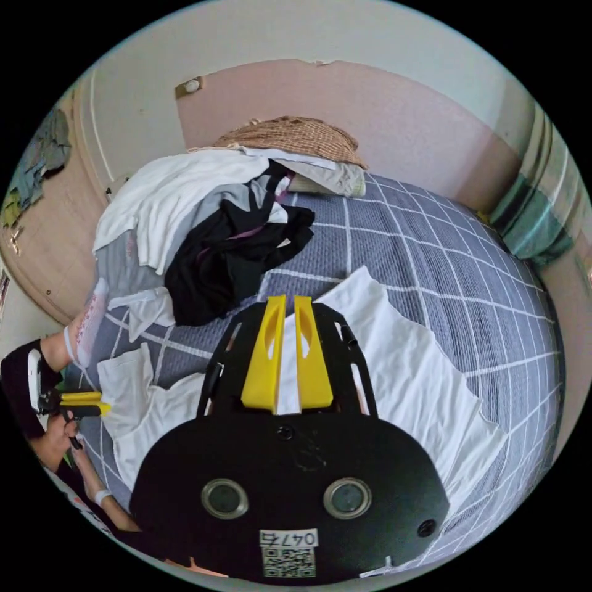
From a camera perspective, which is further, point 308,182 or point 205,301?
point 308,182

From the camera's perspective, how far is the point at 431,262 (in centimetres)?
37.4

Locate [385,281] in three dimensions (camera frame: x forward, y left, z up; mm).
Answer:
(341, -188, 39)

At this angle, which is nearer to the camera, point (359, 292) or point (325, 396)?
point (325, 396)

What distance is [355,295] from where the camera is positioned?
30.6cm

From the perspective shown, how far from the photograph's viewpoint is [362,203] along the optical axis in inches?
19.75

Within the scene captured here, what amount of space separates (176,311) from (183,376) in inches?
4.41

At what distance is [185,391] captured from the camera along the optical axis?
22.1 centimetres

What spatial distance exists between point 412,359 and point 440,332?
0.111 m

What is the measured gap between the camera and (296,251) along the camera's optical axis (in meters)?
0.373

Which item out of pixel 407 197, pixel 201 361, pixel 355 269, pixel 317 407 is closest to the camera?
pixel 317 407

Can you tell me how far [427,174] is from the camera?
585 millimetres

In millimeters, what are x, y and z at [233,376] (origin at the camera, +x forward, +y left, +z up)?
(66, 28, -33)

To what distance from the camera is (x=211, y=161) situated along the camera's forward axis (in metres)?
0.316

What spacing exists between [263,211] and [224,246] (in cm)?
11.7

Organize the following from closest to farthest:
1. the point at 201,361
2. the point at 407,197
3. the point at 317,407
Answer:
the point at 317,407 → the point at 201,361 → the point at 407,197

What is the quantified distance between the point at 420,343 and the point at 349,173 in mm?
494

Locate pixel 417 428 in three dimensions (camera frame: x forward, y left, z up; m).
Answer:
(0.189, -0.191, -0.207)

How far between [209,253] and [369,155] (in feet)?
2.723

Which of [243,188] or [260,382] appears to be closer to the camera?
[260,382]

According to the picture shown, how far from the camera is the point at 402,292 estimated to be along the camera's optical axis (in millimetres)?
324

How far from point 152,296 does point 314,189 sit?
21.02 inches

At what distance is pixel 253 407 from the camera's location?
0.187ft
